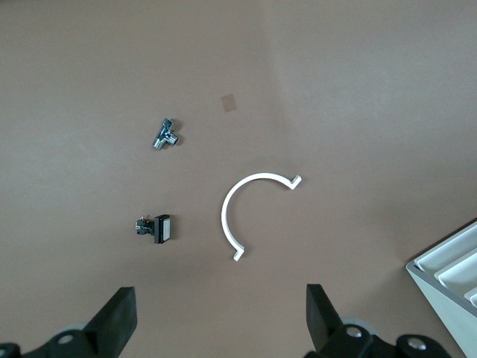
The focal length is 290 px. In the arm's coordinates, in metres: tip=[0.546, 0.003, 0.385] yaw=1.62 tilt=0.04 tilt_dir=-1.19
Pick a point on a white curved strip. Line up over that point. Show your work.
White curved strip: pixel (292, 184)
Where the gripper would land: (243, 194)
Gap right in the image ≈ 0.091 m
Gap up in the image ≈ 0.020 m
Image right, in the arm's axes = (cos(yaw), sin(yaw)) = (cos(1.62), sin(1.62)) = (-0.049, 0.999)
Image up, in the arm's axes = (-sin(yaw), cos(yaw)) = (-0.999, -0.049)
Move = gap right × image right + gap up × image up = 0.091 × (-0.049, 0.999) + 0.020 × (-0.999, -0.049) = (-0.024, 0.090) m
New position = tip + move = (0.546, 0.003) + (-0.024, 0.090) = (0.522, 0.093) m
Length of the move = √((-0.024)² + 0.090²) = 0.093 m
Lined up already (within 0.02 m)? 0.093 ≥ 0.02, so no
